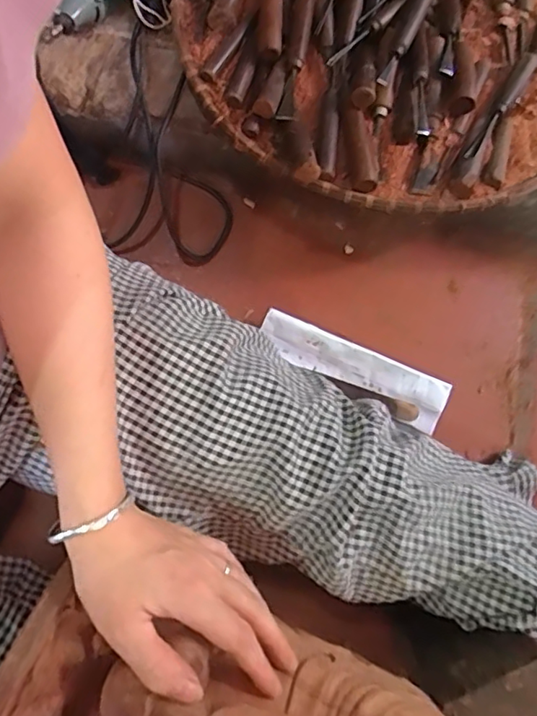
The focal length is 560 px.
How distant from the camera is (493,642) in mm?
500

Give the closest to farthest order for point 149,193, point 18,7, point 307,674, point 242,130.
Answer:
point 18,7 → point 307,674 → point 242,130 → point 149,193

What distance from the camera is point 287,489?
1.489 ft

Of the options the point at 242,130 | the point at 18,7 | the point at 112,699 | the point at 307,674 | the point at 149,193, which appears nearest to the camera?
the point at 18,7

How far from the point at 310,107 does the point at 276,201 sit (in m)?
0.124

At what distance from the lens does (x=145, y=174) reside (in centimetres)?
66.9

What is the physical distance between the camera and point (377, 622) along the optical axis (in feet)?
1.878

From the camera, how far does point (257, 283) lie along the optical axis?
688 mm

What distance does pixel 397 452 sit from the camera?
1.570 feet

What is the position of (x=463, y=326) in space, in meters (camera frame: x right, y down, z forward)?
(0.224, -0.044, 0.675)

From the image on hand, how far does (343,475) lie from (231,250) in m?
0.340

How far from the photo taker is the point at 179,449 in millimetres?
440

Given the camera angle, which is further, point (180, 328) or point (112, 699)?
point (180, 328)

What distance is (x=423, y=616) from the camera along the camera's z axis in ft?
1.862

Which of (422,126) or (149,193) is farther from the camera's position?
(149,193)

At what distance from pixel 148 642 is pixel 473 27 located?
2.380 feet

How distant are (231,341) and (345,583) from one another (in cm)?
20.8

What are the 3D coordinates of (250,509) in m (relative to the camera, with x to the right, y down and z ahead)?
(-0.017, 0.113, 0.470)

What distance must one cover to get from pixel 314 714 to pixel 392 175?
0.452 m

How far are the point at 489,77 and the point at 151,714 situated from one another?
2.204ft

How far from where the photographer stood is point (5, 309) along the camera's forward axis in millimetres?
336

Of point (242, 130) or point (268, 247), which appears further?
point (268, 247)

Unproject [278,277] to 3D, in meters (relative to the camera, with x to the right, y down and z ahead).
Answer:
(0.011, -0.103, 0.681)
